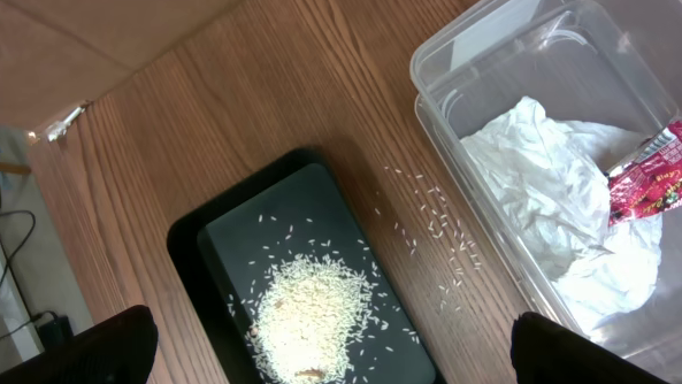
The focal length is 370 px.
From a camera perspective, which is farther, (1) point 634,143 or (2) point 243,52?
(2) point 243,52

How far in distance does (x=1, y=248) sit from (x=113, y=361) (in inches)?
81.82

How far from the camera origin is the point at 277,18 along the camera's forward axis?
0.41m

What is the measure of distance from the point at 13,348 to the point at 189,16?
71.60 inches

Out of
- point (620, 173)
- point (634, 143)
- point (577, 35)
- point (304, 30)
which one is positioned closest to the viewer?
point (620, 173)

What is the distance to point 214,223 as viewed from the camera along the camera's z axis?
1.341 ft

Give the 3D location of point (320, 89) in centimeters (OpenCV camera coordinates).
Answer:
(-2.2, -10.9, 39.9)

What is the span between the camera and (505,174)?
30.5 centimetres

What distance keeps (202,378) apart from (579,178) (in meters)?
0.42

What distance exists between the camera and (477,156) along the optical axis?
328 millimetres

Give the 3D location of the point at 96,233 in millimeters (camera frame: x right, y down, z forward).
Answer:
(-295, 51, 442)

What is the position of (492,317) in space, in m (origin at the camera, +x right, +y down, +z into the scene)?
(0.143, 0.119, 0.351)

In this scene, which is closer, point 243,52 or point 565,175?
point 565,175

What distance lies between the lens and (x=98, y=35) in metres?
0.37

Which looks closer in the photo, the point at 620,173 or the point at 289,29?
the point at 620,173

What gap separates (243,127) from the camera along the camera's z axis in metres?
0.41

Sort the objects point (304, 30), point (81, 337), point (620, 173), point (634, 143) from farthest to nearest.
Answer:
point (304, 30) > point (634, 143) > point (620, 173) > point (81, 337)

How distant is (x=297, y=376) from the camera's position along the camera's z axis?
0.38m

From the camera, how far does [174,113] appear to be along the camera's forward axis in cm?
43.1

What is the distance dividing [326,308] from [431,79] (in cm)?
24.2

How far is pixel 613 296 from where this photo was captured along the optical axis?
0.997 feet

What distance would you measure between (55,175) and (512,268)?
537 millimetres

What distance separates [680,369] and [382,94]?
0.35 metres
